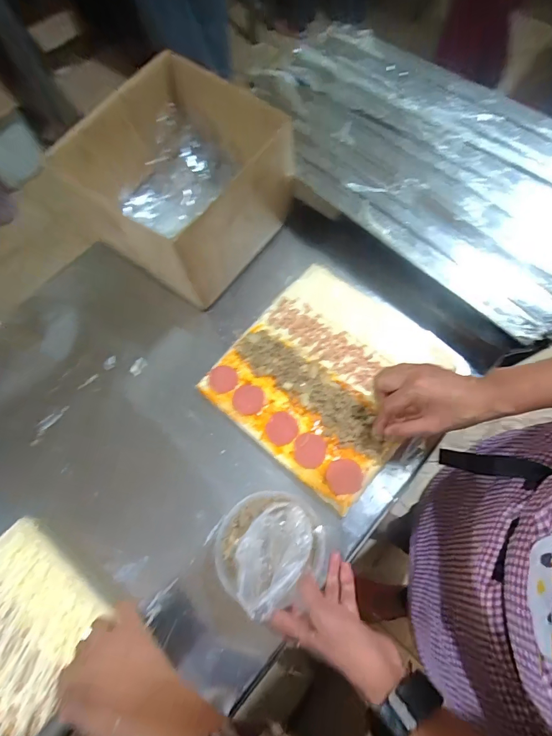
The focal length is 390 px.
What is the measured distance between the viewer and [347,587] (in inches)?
15.97

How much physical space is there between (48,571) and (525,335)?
0.63 m

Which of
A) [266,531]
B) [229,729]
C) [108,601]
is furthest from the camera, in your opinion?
[108,601]

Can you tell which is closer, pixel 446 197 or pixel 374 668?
pixel 374 668

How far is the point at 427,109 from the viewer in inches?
22.70

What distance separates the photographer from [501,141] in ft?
1.82

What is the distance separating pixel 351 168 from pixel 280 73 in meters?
0.23

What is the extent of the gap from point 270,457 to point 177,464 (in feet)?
0.42

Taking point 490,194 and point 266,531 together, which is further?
point 490,194

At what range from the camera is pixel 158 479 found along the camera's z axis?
52.0cm

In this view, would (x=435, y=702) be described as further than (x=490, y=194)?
No

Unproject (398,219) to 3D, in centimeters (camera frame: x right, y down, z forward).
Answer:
(16.8, -20.3, 53.6)

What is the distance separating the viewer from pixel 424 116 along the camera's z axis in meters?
0.58

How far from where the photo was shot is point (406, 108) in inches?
23.06

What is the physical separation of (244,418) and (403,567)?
88.4 centimetres

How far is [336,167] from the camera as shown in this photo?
0.57 metres

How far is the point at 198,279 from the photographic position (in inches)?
20.75

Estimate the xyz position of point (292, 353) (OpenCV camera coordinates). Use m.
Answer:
(0.022, -0.019, 0.536)

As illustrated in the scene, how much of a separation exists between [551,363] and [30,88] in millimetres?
1893

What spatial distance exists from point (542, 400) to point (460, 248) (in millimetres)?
239

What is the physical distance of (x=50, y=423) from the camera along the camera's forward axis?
54.4 centimetres

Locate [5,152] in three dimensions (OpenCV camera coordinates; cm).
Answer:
(-115.6, -92.3, 167.7)

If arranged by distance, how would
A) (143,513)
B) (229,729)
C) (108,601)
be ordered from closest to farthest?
(229,729) < (108,601) < (143,513)
